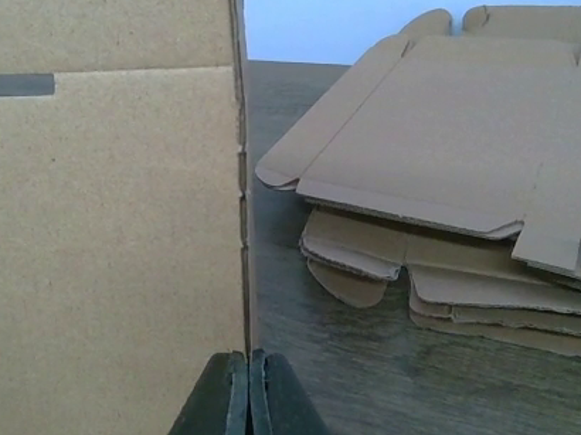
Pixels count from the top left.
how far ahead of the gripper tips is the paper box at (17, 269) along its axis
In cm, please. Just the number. 3
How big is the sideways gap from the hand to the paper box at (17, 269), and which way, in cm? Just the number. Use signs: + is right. -5
